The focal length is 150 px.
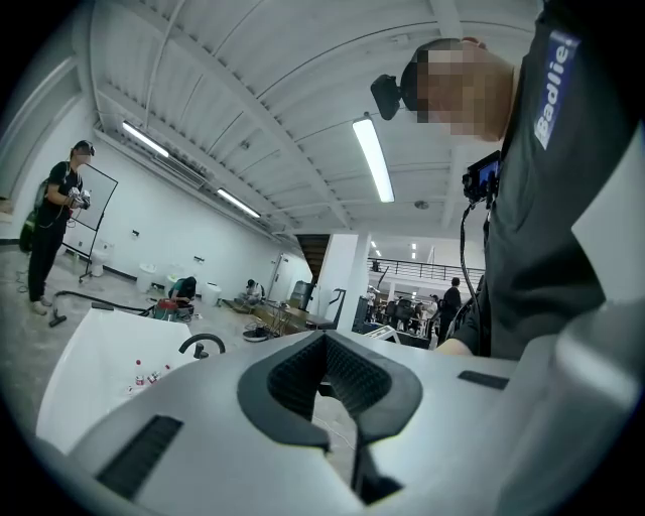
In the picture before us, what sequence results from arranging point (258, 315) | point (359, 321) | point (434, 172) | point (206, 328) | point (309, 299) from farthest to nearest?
point (309, 299) → point (258, 315) → point (359, 321) → point (206, 328) → point (434, 172)

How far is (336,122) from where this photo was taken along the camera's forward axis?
1405 millimetres

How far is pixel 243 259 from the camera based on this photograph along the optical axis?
189.21 inches

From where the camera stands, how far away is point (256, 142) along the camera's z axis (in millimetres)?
1886

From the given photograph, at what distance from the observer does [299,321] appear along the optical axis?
3.378 metres

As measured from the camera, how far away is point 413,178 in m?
1.841

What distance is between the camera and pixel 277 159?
218.7 cm

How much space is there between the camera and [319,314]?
354.2cm

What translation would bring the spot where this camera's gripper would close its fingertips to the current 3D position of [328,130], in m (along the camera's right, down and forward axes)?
(0.043, -1.607, 1.425)

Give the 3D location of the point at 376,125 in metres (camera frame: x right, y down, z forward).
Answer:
(0.577, -1.454, 1.305)

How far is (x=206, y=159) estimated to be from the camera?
7.268 ft

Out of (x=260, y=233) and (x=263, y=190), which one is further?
(x=260, y=233)

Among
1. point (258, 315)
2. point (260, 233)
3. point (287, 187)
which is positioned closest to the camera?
point (287, 187)

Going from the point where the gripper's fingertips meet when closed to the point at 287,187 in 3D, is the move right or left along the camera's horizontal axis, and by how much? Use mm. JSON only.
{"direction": "left", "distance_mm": 752}

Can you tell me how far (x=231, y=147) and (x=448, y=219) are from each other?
3879 mm

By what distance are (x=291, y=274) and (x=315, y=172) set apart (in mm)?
3780

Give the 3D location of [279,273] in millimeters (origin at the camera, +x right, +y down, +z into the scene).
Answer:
(-1542, 563, 5162)

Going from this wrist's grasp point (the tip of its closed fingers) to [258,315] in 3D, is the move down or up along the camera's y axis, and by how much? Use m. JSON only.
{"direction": "down", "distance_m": 1.634}

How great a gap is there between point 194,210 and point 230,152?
7.629 feet

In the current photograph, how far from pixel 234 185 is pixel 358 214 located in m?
2.789

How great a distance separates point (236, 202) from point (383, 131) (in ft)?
10.610

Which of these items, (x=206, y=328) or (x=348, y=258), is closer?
(x=206, y=328)

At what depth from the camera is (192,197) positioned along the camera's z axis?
3252 millimetres

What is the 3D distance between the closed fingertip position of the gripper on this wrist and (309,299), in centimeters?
463.8

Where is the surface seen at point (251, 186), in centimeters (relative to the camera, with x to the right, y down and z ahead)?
(-167.9, -164.3, 314.5)

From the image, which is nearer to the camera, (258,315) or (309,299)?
(258,315)

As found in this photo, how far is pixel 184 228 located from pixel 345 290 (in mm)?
4567
